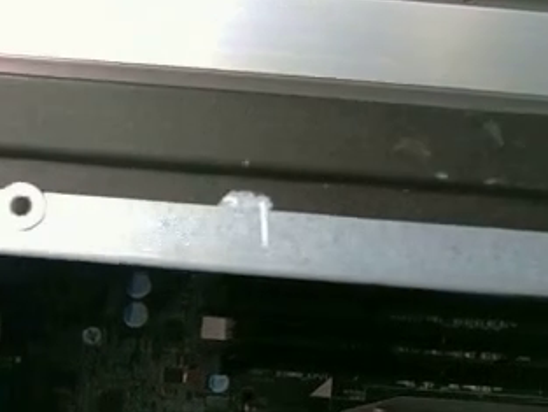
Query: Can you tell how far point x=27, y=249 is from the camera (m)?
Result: 0.075 m
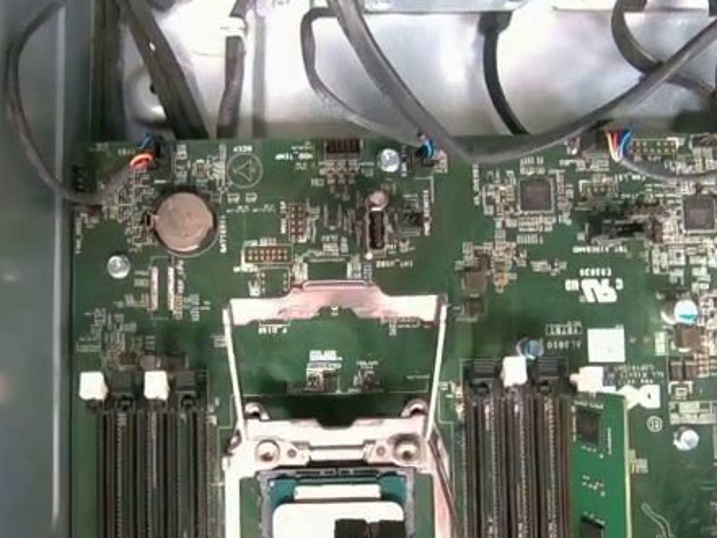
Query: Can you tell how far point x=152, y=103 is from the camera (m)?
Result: 0.242 m
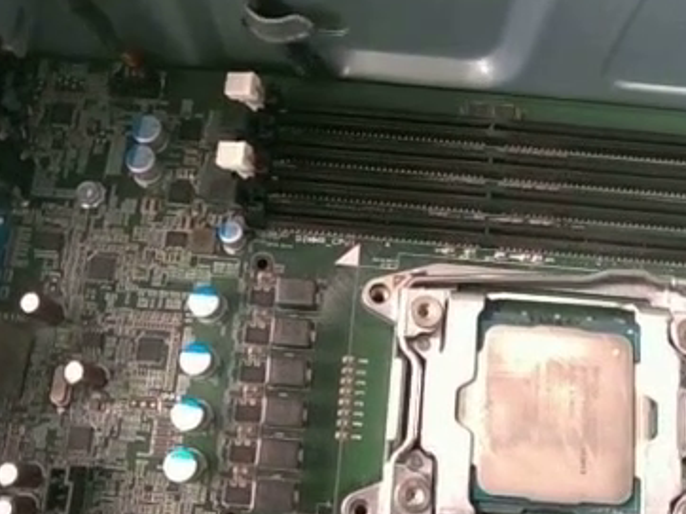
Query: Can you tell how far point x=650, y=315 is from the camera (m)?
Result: 0.191 m
